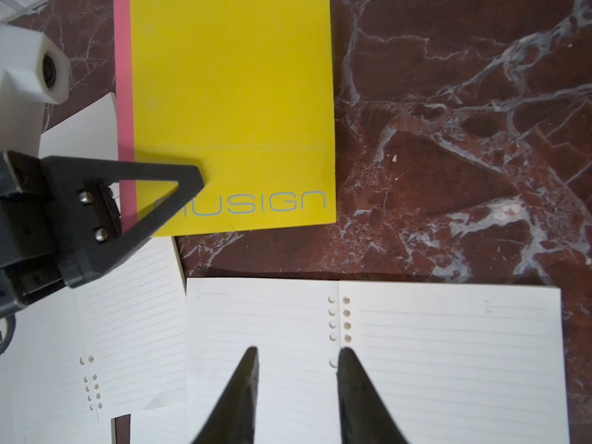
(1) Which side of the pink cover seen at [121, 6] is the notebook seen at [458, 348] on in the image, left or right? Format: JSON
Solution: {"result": "right"}
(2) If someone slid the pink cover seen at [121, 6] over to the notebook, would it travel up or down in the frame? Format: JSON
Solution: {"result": "down"}
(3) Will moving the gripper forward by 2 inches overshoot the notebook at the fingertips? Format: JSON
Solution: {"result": false}
